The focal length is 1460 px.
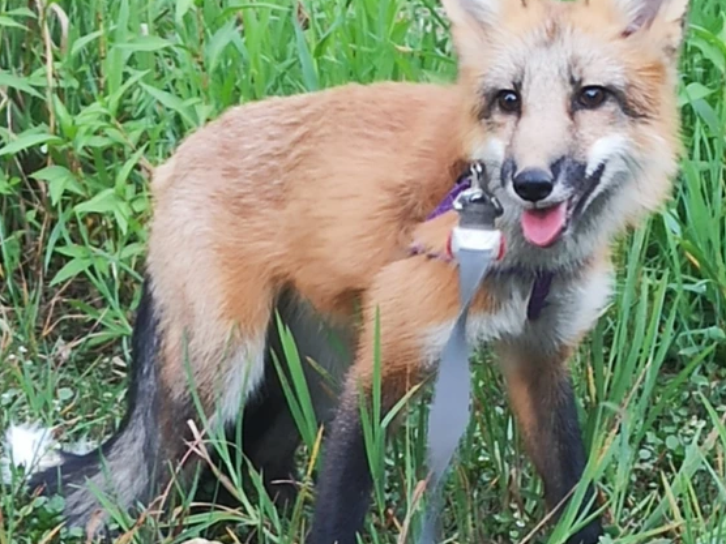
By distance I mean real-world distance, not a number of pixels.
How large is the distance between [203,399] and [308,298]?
0.36 m

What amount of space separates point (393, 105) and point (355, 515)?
1.08 m

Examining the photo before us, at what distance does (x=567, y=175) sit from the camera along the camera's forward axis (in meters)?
3.01

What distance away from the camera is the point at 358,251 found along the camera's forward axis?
348 cm

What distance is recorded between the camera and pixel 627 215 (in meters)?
3.35

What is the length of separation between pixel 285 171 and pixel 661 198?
3.18 feet

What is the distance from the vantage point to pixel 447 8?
337 cm

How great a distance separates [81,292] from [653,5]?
2.17 m

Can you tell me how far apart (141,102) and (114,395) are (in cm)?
98

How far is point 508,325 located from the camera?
3300 mm

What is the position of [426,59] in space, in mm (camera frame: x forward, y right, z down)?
(4510, 196, -661)

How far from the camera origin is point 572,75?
124 inches

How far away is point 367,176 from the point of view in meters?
3.54

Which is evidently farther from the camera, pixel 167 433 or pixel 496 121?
pixel 167 433

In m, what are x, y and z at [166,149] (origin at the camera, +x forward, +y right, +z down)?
(4.58, -0.61, -0.38)

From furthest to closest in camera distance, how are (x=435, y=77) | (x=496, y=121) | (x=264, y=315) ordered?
(x=435, y=77), (x=264, y=315), (x=496, y=121)

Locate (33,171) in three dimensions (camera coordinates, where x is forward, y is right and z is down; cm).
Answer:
(473, -105, -32)

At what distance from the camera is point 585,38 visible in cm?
319

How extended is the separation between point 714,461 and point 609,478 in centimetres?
26

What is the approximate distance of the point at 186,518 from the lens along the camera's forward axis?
3.44 meters

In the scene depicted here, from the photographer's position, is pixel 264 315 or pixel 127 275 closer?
pixel 264 315

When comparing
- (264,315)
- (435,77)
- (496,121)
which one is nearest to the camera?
(496,121)
